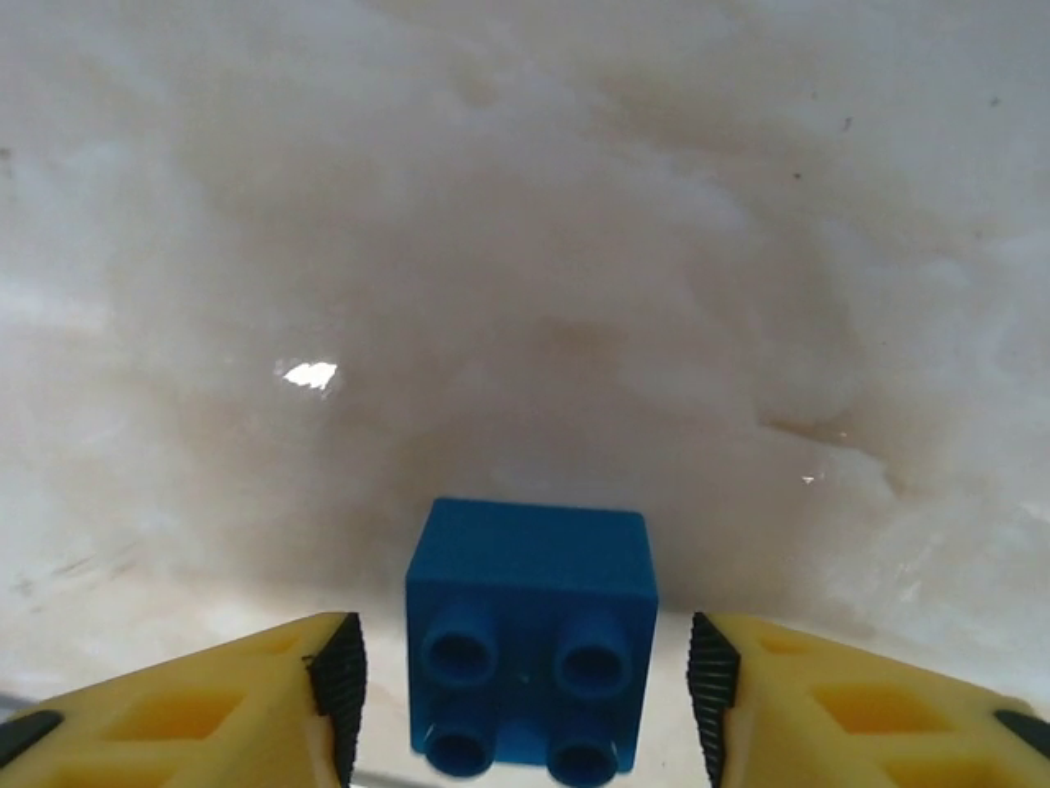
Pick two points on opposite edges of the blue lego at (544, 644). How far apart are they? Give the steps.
Physical size ≈ 3.2 cm
Opposite edges: (408, 634), (650, 653)
Size in pixels = sqrt((650 - 408)^2 + (653 - 634)^2) = 243 px
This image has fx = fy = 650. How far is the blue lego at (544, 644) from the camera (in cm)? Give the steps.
Depth = focal length * physical size / size in pixels = 650 * 3.2 / 243 = 8.6 cm
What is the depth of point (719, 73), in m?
0.07
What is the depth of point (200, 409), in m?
0.10
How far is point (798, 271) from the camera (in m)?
0.08
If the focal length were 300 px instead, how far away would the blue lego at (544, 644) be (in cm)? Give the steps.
Depth = focal length * physical size / size in pixels = 300 * 3.2 / 243 = 4.0 cm
